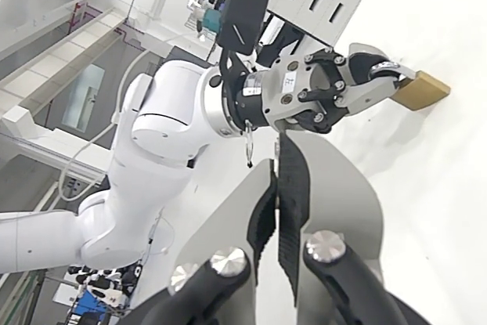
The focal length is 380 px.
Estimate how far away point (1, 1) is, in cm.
459.7
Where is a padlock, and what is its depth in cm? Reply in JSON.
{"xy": [424, 92], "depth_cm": 31.5}
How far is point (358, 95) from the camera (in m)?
0.322
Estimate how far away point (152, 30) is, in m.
6.129
